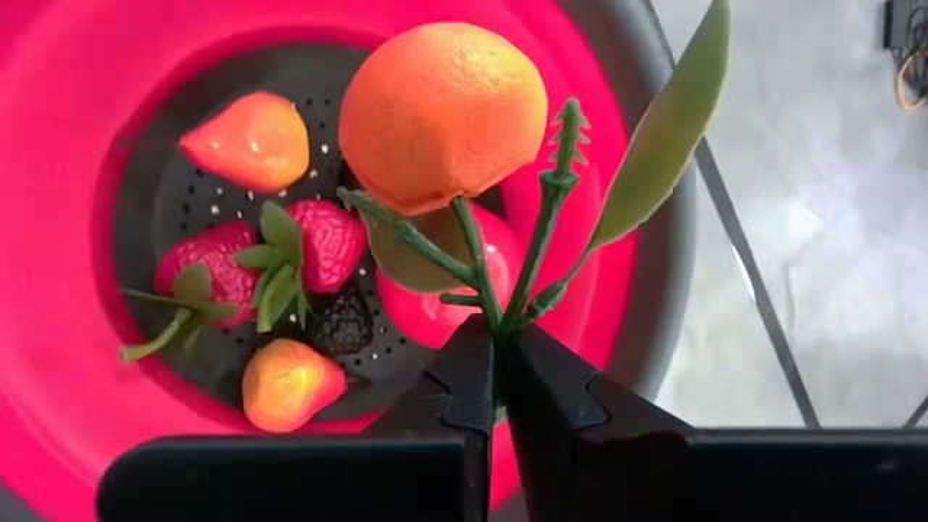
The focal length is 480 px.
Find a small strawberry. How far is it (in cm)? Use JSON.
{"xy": [205, 283], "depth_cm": 13.9}
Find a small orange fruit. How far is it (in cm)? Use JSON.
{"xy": [295, 382], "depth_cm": 15.5}
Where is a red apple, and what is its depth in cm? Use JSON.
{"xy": [427, 319], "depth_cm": 16.5}
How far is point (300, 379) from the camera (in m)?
0.156
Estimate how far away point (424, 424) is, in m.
0.060
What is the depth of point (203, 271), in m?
0.139
